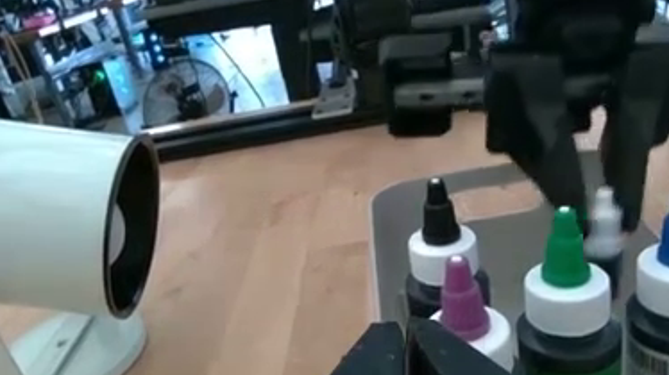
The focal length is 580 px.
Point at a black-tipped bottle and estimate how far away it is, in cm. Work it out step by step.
Position in the image: (444, 238)
Opposite edges: (408, 248), (476, 248)
Apparent size = 476 - 408 = 68 px
Actual size ≈ 2.6 cm
Depth = focal length × actual size / apparent size = 580 × 2.6 / 68 = 22.2 cm
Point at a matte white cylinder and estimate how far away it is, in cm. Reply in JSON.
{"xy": [0, 190], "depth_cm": 28.7}
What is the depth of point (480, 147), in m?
0.574
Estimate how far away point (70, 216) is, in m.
0.288
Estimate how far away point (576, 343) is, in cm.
19.1
